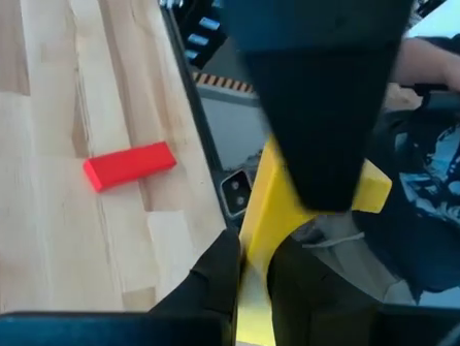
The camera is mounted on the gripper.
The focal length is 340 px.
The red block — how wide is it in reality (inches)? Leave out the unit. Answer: 1.2
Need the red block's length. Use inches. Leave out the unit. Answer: 3.6
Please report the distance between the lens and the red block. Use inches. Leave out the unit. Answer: 12.7
